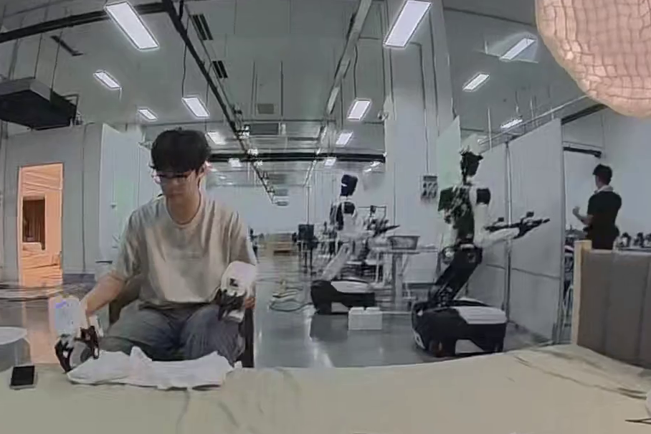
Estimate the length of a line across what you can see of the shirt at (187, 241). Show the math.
Actual size ≈ 46.0 cm
Opposite edges: (141, 283), (226, 207)
Apparent size = √((226 - 141)² + (283 - 207)²) = 114 px
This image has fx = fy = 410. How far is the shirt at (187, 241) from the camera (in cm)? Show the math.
Depth = focal length × actual size / apparent size = 410 × 46.0 / 114 = 165.4 cm
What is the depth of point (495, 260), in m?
3.898
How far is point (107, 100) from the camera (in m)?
7.180
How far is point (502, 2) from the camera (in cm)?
557.9
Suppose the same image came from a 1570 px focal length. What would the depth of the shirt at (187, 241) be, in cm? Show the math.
Depth = focal length × actual size / apparent size = 1570 × 46.0 / 114 = 633.5 cm
